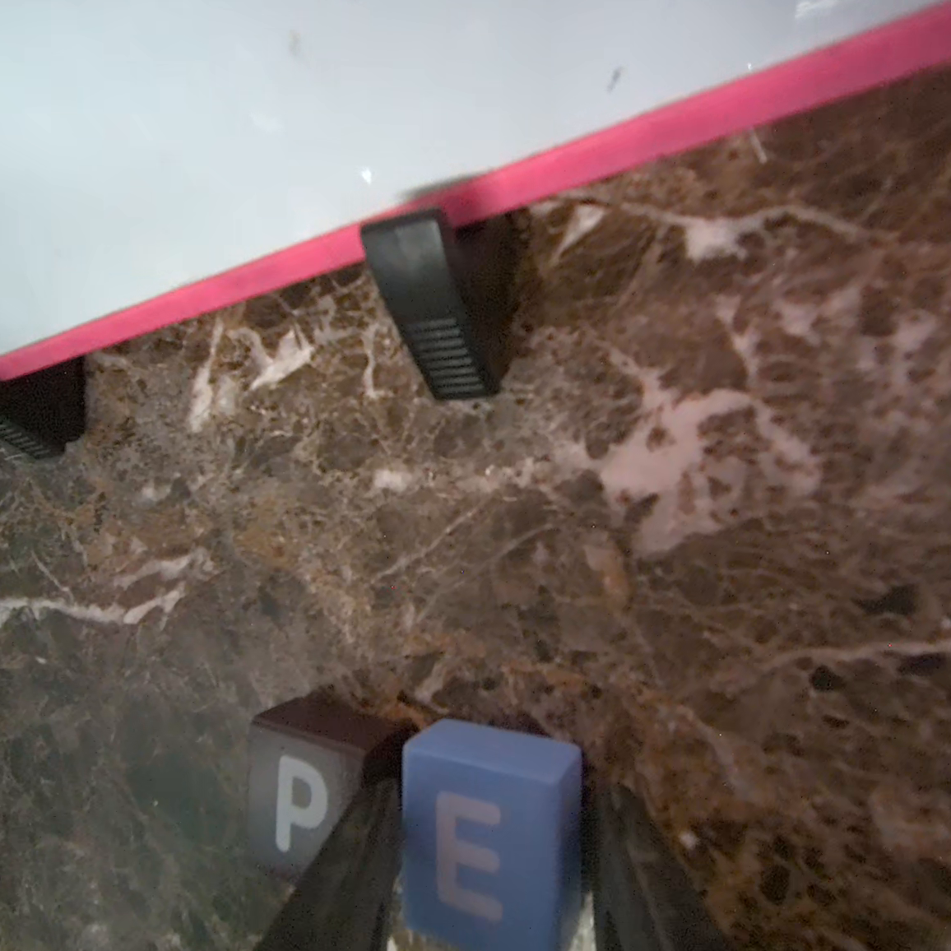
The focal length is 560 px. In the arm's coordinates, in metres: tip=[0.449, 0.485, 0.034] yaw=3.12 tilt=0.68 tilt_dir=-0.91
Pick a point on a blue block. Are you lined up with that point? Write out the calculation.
Blue block: pixel (490, 878)
Where the gripper would land, going straight down: (493, 805)
Error right in the picture ≈ 0.001 m
Error up in the picture ≈ -0.009 m
Picture right, in the arm's axes = (cos(yaw), sin(yaw)) = (cos(3.12), sin(3.12)) = (-1.000, 0.022)
Picture up, in the arm's axes = (-sin(yaw), cos(yaw)) = (-0.022, -1.000)
Move = error right × picture right + error up × picture up = 0.001 × (-1.000, 0.022) + (-0.009) × (-0.022, -1.000) = (-0.001, 0.009) m
Goal = tip + move = (0.449, 0.485) + (-0.001, 0.009) = (0.448, 0.494) m
Distance to move = √((-0.001)² + 0.009²) = 0.009 m
Lined up (within 0.02 m)? 0.009 < 0.02, so yes
